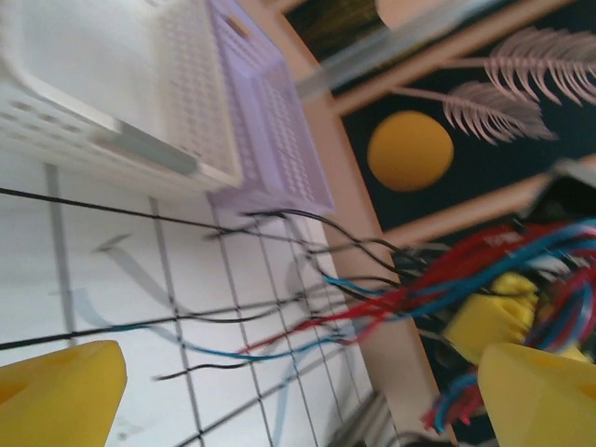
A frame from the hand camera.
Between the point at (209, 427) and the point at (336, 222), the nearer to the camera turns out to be the point at (209, 427).
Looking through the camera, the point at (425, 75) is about 82.0 cm away.
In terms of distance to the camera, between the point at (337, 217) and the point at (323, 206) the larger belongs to the point at (337, 217).
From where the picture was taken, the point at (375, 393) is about 74.1 cm away.
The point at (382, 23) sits 80.1 cm from the camera.
